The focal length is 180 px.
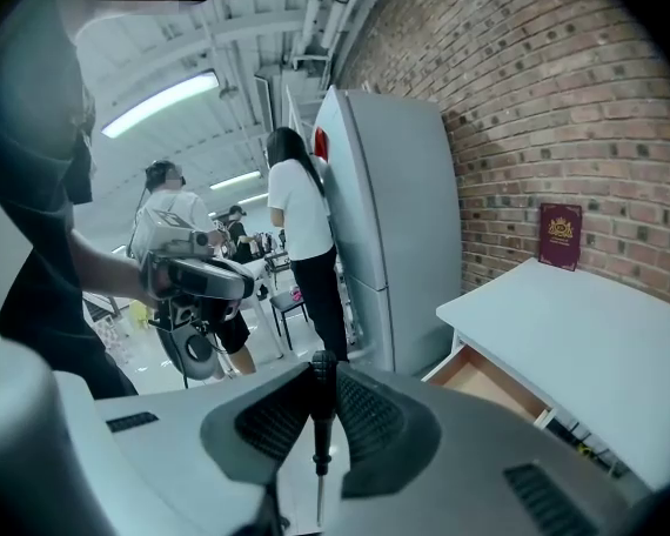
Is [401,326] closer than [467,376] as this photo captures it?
No

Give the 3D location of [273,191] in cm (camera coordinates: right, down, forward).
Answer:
(-28.6, -36.5, 77.4)

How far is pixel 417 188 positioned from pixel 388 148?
0.667 ft

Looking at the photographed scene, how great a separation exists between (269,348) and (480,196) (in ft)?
6.250

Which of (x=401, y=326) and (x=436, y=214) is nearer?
(x=436, y=214)

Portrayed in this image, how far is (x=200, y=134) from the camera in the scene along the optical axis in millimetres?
1927

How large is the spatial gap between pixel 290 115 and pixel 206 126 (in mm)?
1976

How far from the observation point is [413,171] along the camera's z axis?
66.5cm

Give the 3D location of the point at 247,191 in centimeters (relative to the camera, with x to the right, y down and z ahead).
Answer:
(-205.1, -184.9, 376.2)

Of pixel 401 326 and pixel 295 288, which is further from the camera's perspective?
pixel 295 288

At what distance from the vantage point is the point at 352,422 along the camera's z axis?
0.247ft

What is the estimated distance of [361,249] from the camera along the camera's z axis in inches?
30.73

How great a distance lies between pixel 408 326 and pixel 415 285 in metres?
0.219

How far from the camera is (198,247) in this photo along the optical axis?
0.700 feet

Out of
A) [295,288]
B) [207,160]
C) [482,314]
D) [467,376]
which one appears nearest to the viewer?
[482,314]

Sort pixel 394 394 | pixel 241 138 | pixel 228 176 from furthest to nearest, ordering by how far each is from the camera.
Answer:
pixel 228 176 > pixel 241 138 > pixel 394 394

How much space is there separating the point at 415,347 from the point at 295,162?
1143 millimetres

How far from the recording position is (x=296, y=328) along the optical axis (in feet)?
5.781

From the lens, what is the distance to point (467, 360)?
451mm

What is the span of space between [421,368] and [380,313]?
0.573 meters

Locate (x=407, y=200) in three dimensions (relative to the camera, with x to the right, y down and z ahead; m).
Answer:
(0.297, -0.277, 0.685)

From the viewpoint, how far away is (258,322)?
2.010m

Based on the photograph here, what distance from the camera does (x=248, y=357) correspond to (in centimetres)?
97.7
